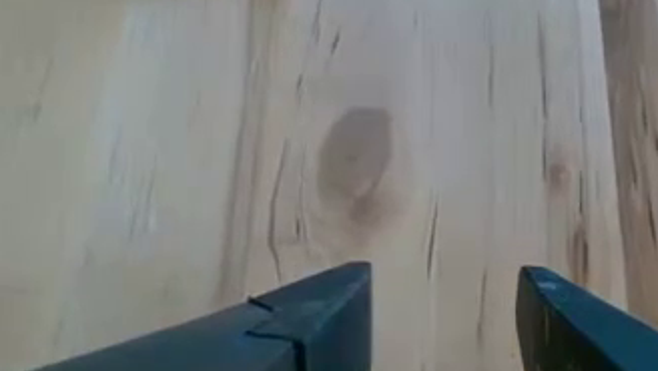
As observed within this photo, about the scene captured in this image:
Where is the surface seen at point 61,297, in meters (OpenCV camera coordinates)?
(-0.060, 0.025, 0.152)

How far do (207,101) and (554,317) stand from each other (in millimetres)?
114

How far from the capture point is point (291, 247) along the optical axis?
0.155 metres

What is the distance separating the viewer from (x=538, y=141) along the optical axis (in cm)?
16.3

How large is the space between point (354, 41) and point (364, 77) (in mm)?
12

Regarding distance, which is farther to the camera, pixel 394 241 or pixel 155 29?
pixel 155 29

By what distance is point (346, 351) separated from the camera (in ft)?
0.261

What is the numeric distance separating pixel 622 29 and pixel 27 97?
16.1cm

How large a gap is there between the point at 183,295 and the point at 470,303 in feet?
0.214

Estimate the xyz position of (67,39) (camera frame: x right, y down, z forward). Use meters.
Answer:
(-0.070, -0.039, 0.181)

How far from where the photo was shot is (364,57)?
17.5cm

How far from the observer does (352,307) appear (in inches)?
3.49

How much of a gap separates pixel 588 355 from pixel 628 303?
8.1 centimetres

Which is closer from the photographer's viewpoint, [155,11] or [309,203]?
[309,203]

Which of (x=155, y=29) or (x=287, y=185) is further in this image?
(x=155, y=29)

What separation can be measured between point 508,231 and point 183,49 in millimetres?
98

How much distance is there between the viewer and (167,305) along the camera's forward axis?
15.0 centimetres

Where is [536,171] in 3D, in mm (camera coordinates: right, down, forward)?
(52, -4, 159)

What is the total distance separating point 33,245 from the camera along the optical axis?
0.158 metres

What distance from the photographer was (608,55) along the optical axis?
172 mm

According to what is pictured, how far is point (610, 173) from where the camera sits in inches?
6.23
